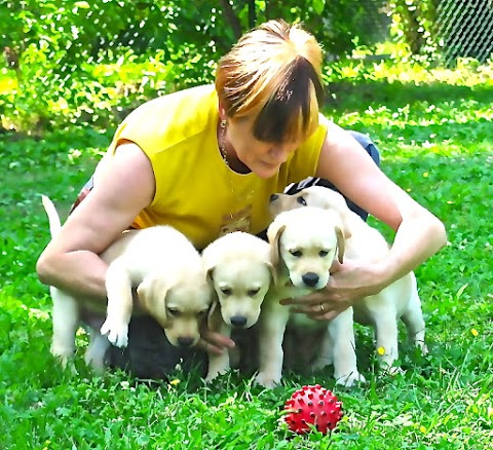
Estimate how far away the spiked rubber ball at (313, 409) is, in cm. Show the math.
Endpoints: (283, 409), (342, 409)
Physical size: about 17.5 cm
Size in the image = 342 - 283 = 59 px
Focal length: about 980 px
Depth = focal length * physical size / size in the image = 980 * 17.5 / 59 = 290.7 cm
